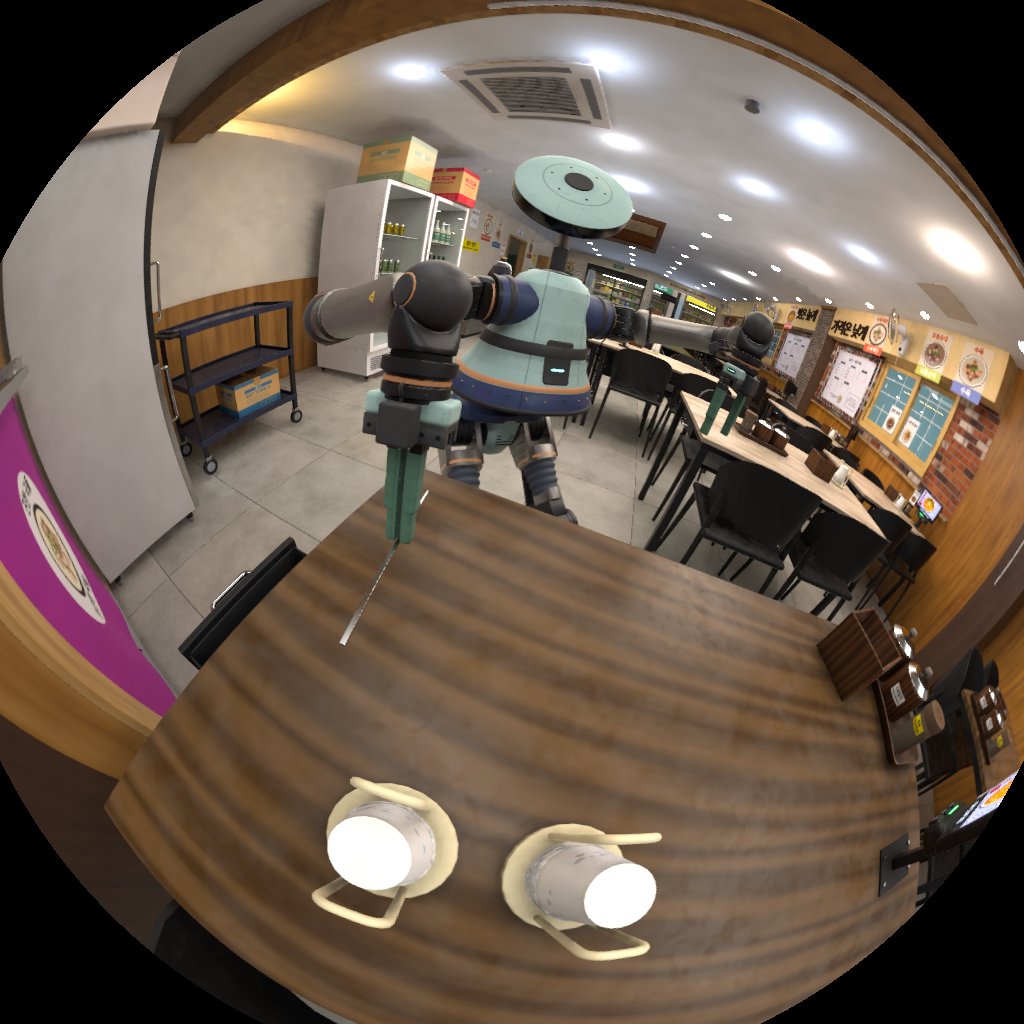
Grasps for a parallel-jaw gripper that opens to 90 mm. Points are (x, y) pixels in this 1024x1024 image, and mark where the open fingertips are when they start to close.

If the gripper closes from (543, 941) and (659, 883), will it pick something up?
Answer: Yes

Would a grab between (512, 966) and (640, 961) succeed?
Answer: No

